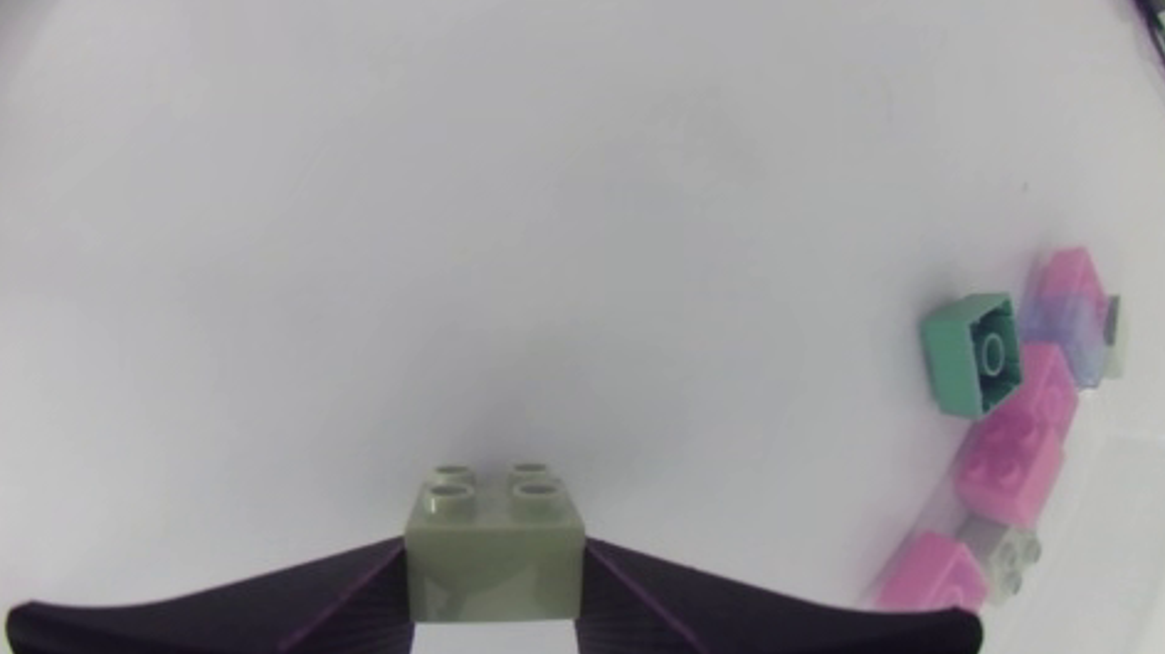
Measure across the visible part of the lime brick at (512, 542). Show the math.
True span ≈ 3.0 cm
Edges: (405, 546), (583, 540)
Span in pixels = sqrt((583 - 405)^2 + (546 - 540)^2) = 178 px
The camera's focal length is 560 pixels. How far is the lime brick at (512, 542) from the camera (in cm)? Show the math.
Distance from the camera = focal length * true span / span in pixels = 560 * 3.0 / 178 = 9.4 cm
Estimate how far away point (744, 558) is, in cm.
14.2
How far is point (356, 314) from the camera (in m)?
0.12
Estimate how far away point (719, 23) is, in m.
0.13
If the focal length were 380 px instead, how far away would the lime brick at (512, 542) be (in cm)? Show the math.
Distance from the camera = focal length * true span / span in pixels = 380 * 3.0 / 178 = 6.4 cm
